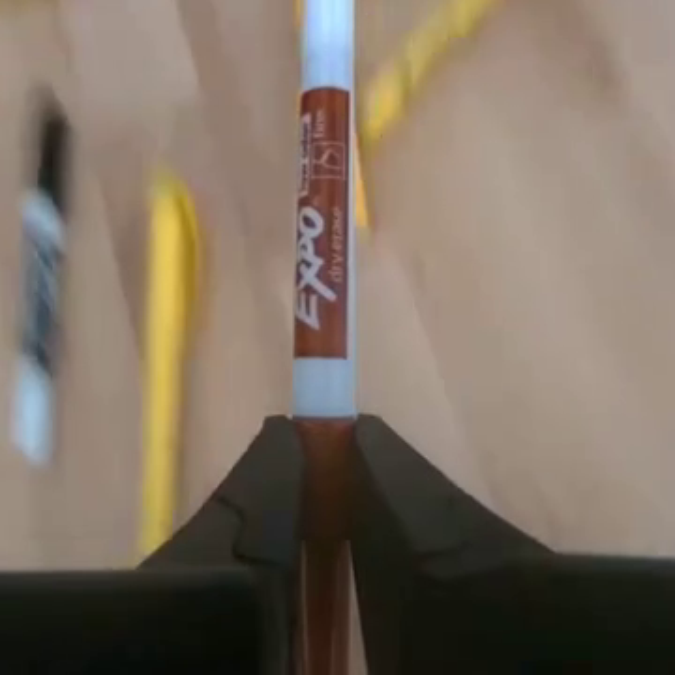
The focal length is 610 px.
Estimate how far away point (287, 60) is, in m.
0.24
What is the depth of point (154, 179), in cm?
23.0
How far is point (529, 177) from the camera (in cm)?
20.6
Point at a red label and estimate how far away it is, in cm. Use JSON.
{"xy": [323, 205], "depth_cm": 10.7}
